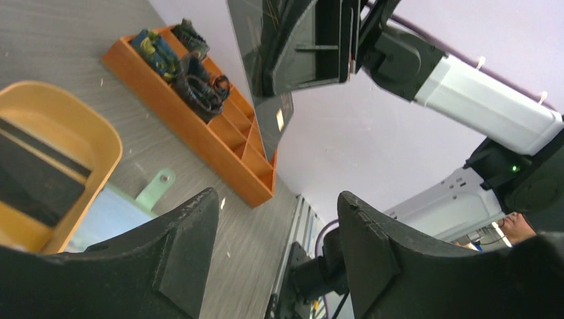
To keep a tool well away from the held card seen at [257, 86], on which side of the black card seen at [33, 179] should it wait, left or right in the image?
Left.
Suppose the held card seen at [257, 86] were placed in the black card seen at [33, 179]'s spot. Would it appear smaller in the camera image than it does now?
Yes.
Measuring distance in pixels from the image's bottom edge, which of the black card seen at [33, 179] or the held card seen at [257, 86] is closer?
The black card.
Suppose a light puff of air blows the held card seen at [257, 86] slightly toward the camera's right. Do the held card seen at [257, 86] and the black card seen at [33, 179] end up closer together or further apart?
Further apart.
